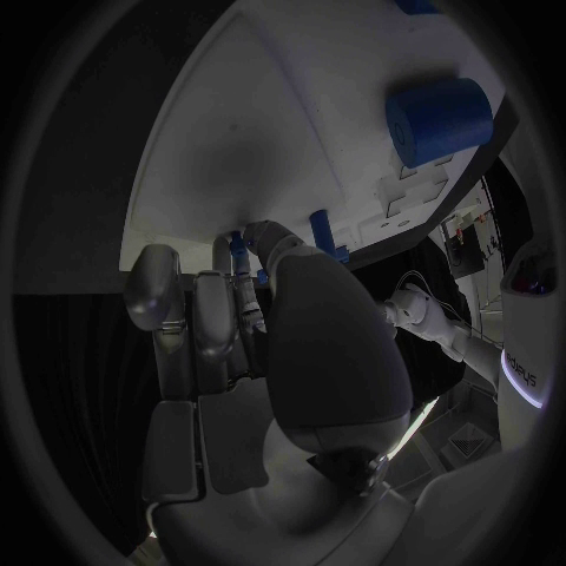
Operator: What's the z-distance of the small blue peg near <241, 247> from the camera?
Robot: About 4.9 inches.
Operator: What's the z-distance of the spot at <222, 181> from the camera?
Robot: About 2.8 inches.
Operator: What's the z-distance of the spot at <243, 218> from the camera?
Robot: About 4.3 inches.
